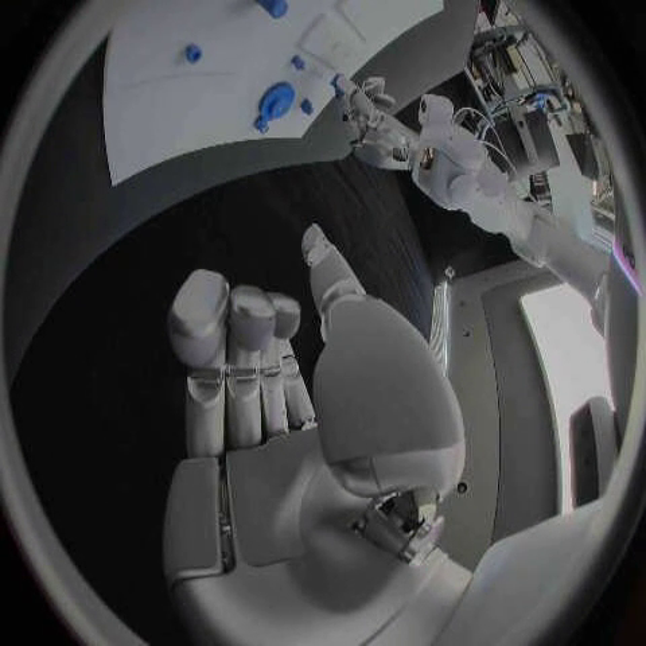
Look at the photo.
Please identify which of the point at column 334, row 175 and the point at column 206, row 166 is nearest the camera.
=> the point at column 206, row 166
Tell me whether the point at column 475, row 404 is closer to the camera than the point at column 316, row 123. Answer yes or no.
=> no
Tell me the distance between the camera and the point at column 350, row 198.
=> 50.2 inches
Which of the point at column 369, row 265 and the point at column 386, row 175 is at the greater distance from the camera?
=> the point at column 386, row 175
